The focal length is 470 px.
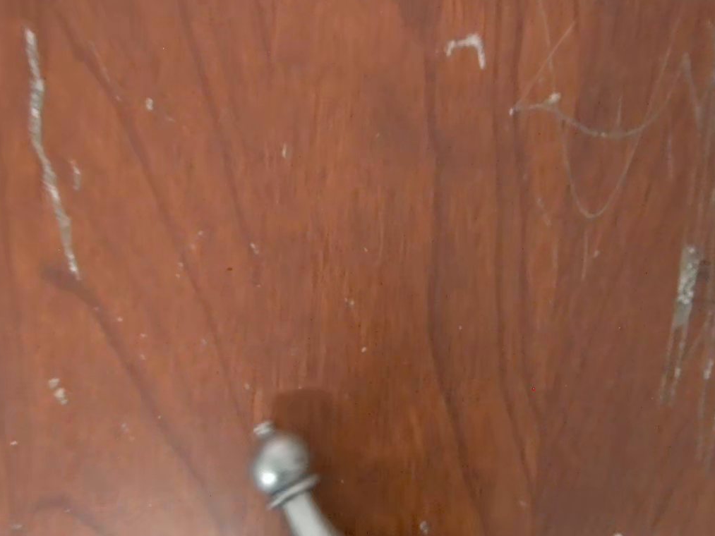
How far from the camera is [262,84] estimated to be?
10.9cm

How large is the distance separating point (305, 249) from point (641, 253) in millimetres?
74

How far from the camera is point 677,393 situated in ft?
0.34

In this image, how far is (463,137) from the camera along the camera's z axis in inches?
4.20

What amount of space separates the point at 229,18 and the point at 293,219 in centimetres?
4.3

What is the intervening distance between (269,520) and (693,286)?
10.7 centimetres

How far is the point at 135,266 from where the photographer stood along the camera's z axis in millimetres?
109

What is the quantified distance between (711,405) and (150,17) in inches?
5.78

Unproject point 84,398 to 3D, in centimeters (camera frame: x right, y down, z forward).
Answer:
(-6.3, 2.9, 10.8)

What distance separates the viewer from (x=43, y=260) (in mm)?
109

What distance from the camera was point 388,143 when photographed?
0.11m

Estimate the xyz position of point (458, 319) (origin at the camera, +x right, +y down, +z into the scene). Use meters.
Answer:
(0.022, 0.011, 0.105)

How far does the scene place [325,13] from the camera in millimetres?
109

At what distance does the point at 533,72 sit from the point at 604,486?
86 millimetres

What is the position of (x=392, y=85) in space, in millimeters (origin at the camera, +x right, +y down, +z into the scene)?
(8, -36, 108)

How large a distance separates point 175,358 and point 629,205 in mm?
106

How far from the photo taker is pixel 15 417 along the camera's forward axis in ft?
0.35

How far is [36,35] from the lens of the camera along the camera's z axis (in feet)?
0.36
